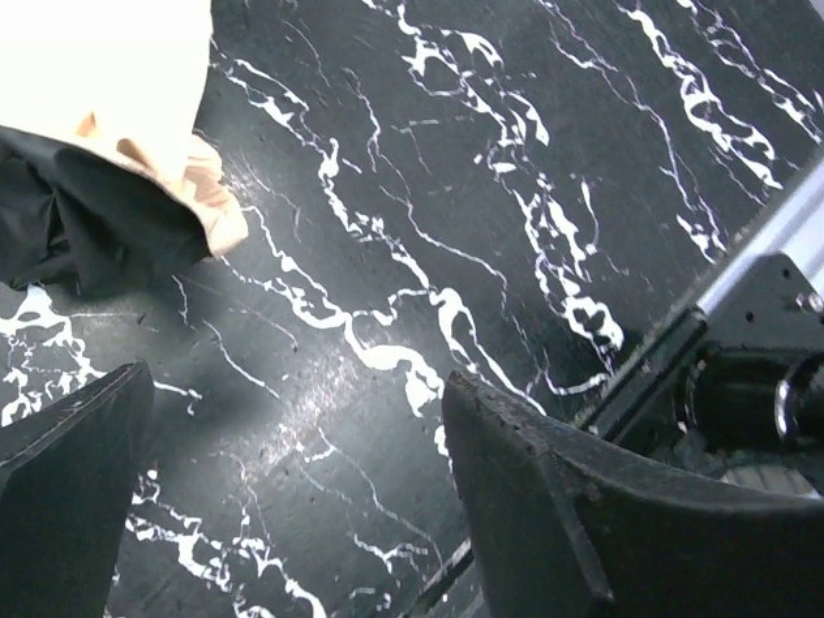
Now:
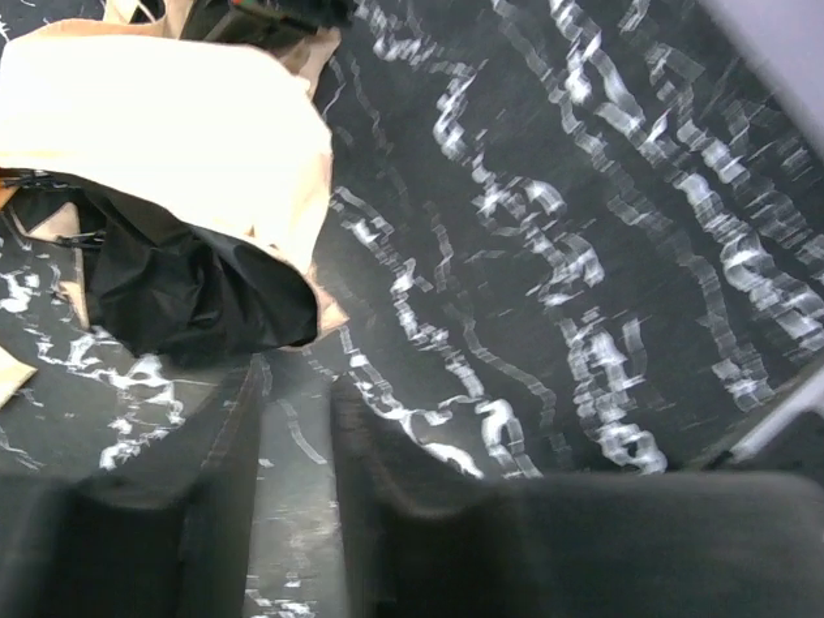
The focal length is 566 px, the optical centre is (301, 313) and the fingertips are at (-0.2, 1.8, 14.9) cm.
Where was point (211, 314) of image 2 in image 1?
[66, 235]
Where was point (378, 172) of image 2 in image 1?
[285, 35]
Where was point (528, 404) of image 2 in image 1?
[481, 289]
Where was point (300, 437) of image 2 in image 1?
[231, 360]
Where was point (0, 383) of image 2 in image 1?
out of view
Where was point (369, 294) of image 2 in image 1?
[290, 185]
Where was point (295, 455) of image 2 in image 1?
[229, 381]
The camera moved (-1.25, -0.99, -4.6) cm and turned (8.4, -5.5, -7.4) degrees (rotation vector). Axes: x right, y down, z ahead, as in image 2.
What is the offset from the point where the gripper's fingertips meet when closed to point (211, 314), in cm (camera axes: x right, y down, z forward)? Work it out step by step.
In image 1: (66, 235)
Lens distortion: small
Corrected for the turn = (66, 235) rotated by (-8.4, 5.5, 7.4) degrees = (136, 295)
Disparity in x = 136 - 211 = -75 px
Pixels from centre = 136 - 301 = -165 px
Depth = (focal length * move right - pixels from centre * move ahead) / disparity = (566 * (-1.25) - (-165) * (-4.6)) / (-75) = (-707.5 - 759) / (-75) = -1466.5 / (-75) = 19.6 cm
Right of the camera = (x - centre x) * depth / focal length = (211 - 301) * 19.6 / 566 = -3.1 cm
Down from the camera = (y - centre y) * depth / focal length = (314 - 313) * 19.6 / 566 = 0.0 cm
From the fingertips = (right, down, depth) - fingertips = (-3.1, 0.0, 19.6) - (-0.2, 1.8, 14.9) = (-2.9, -1.8, 4.7) cm
Is that point where the fingertips would close? no
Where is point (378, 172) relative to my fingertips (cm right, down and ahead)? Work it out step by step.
In image 1: (285, 35)
Lens distortion: small
Corrected for the turn = (285, 35) rotated by (-8.4, 5.5, 7.4) degrees = (368, 134)
Disparity in y = 134 - 172 = -38 px
Pixels from centre = 134 - 313 = -179 px
Depth = (focal length * move down - pixels from centre * move ahead) / disparity = (566 * (-0.99) - (-179) * (-4.6)) / (-38) = (-560.34 - 823.4) / (-38) = -1383.74 / (-38) = 36.4 cm
Right of the camera = (x - centre x) * depth / focal length = (378 - 301) * 36.4 / 566 = 5.0 cm
Down from the camera = (y - centre y) * depth / focal length = (172 - 313) * 36.4 / 566 = -9.1 cm
From the fingertips = (right, down, depth) - fingertips = (5.0, -9.1, 36.4) - (-0.2, 1.8, 14.9) = (5.2, -10.9, 21.5) cm
Is that point where the fingertips would close? no
